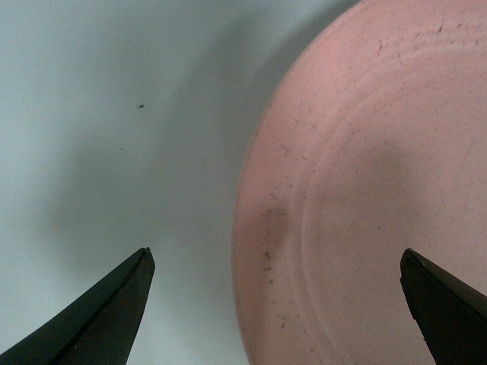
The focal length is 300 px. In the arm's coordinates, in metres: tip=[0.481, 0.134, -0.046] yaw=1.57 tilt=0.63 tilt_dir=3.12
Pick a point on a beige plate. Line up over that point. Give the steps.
Beige plate: at (366, 166)
Going straight down, the gripper lands at: (262, 244)
Offset right in the picture ≈ 0.046 m
Offset up in the picture ≈ 0.035 m
Picture right, in the arm's axes = (cos(yaw), sin(yaw)) = (cos(1.57), sin(1.57)) = (0.001, 1.000)
Picture up, in the arm's axes = (-sin(yaw), cos(yaw)) = (-1.000, 0.001)
Move = offset right × picture right + offset up × picture up = 0.046 × (0.001, 1.000) + 0.035 × (-1.000, 0.001) = (-0.035, 0.046) m
Goal = tip + move = (0.481, 0.134) + (-0.035, 0.046) = (0.446, 0.180) m
Distance to move = √((-0.035)² + 0.046²) = 0.058 m
Already lined up (within 0.02 m)? 0.058 ≥ 0.02, so no
